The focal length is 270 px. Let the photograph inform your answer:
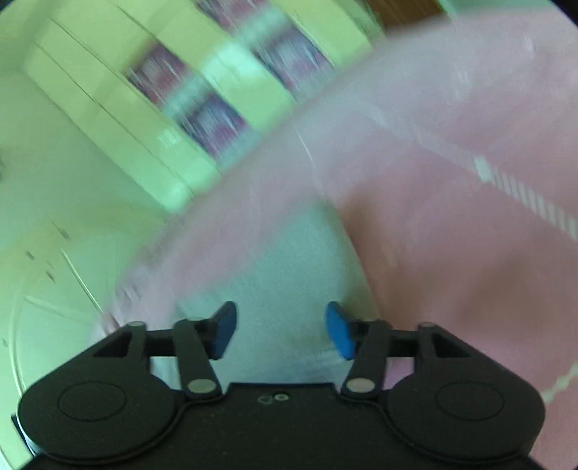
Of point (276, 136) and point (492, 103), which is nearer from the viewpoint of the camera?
point (492, 103)

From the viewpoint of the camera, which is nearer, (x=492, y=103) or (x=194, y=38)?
(x=492, y=103)

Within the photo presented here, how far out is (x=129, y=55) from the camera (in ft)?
4.56

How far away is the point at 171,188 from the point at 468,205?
2.20 m

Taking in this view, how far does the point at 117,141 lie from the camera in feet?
5.79

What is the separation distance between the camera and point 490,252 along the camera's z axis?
5.29 inches

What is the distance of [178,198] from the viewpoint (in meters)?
2.10

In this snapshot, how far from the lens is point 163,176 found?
1.98 meters

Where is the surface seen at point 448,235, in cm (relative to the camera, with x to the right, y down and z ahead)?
(11.7, -0.9, 16.9)

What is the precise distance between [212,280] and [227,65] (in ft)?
5.63

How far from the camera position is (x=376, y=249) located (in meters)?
0.22

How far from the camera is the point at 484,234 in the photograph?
5.70 inches

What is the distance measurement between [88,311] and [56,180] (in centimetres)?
92.8

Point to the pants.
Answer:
(289, 268)

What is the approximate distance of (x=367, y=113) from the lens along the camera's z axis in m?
0.47

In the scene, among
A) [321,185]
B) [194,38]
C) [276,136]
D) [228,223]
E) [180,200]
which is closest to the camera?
[321,185]

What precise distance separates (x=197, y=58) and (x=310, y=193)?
1766 mm

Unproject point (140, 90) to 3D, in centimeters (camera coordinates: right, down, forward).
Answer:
(-107.2, -117.1, 156.9)
